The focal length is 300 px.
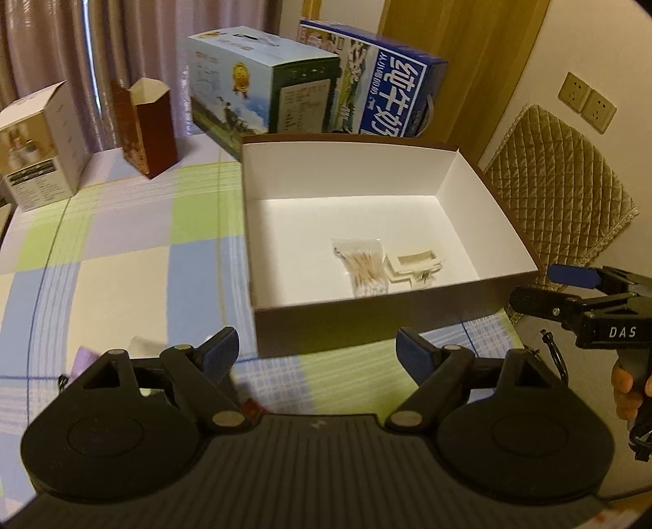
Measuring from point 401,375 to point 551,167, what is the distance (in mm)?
687

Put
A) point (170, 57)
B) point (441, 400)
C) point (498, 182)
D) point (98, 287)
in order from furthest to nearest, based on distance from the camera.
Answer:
point (170, 57)
point (498, 182)
point (98, 287)
point (441, 400)

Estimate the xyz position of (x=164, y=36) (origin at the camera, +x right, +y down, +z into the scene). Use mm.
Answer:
(-631, -915, 878)

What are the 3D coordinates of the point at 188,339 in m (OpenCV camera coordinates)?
(-0.148, 0.092, 0.316)

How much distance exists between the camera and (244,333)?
13.11 inches

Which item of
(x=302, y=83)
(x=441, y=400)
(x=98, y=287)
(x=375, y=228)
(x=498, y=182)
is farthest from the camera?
(x=498, y=182)

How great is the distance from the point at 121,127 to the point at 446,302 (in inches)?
21.76

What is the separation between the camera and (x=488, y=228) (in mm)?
399

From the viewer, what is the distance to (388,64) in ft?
1.363

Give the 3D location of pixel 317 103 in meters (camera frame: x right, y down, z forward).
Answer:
(-0.001, -0.238, 0.425)

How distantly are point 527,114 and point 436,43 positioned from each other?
0.337 meters

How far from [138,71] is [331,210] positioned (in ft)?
3.896

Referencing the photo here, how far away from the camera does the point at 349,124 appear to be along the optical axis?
546mm

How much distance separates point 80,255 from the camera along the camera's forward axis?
0.348m

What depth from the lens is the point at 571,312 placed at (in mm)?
136

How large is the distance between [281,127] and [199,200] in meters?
0.168

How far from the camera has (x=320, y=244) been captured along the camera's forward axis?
0.421m

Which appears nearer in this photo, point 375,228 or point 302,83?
point 302,83

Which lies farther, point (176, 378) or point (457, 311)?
point (457, 311)

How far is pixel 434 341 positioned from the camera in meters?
0.360

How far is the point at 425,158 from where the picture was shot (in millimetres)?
446

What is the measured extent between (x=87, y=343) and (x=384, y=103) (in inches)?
22.57
